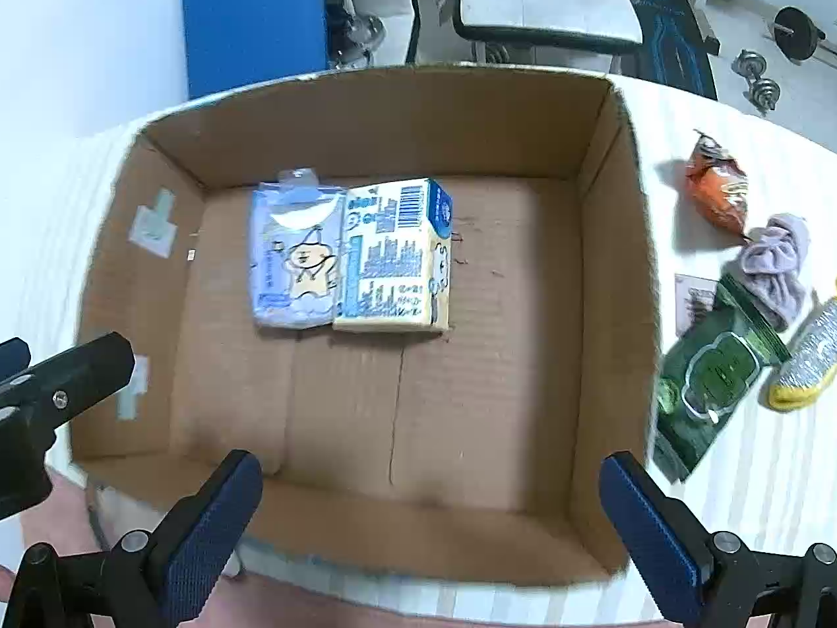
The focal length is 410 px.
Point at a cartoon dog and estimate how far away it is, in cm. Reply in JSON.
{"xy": [296, 254], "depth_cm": 27.3}
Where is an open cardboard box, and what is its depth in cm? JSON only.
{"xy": [615, 258], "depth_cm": 20.7}
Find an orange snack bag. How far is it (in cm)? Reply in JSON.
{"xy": [718, 189], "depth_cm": 23.8}
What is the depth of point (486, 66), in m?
0.189
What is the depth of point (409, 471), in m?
0.273
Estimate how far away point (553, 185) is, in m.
0.285
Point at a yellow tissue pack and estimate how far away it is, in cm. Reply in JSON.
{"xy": [396, 258], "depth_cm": 24.7}
